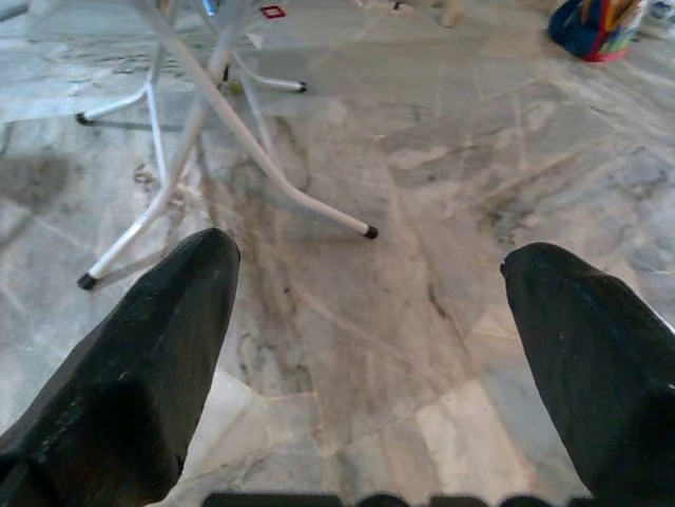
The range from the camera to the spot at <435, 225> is 1.029 metres.
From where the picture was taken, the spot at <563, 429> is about 0.079 metres away.
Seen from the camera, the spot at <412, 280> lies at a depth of 0.936 metres.
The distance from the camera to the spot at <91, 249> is 0.891 metres.
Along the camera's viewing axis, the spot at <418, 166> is 1.142 metres out.
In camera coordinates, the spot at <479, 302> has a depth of 0.926 metres.
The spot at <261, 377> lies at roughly 0.786 metres from the camera.
